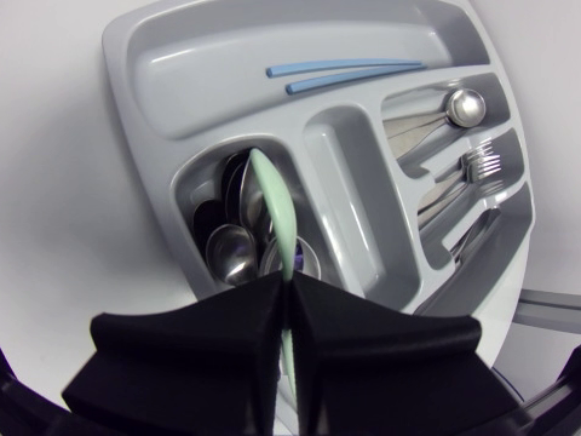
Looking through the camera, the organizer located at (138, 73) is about 12.5 cm away.
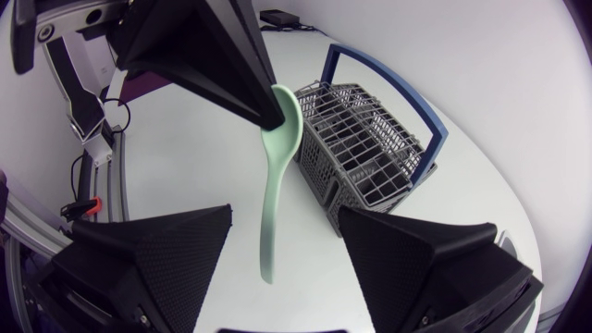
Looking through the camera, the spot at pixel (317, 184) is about 33.0 cm away.
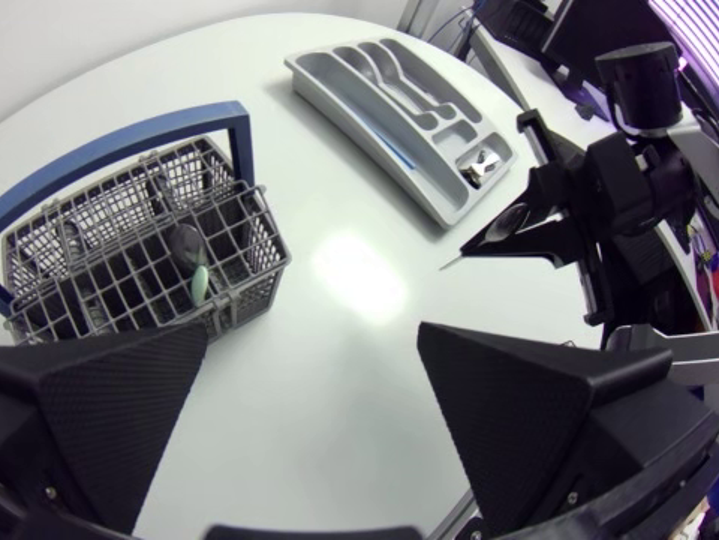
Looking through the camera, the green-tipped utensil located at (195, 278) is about 19.6 cm away.
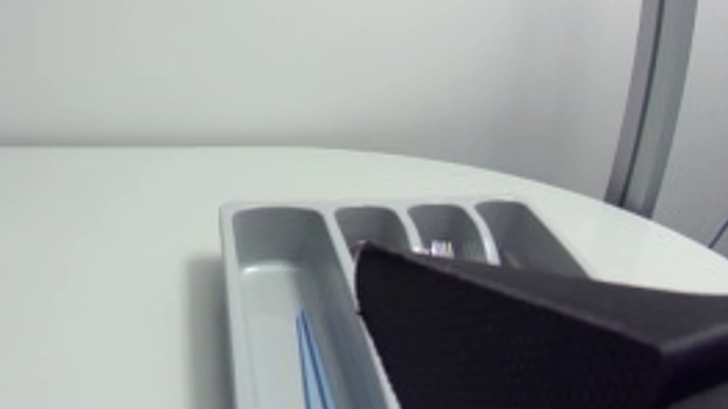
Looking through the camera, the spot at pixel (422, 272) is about 9.1 cm away.
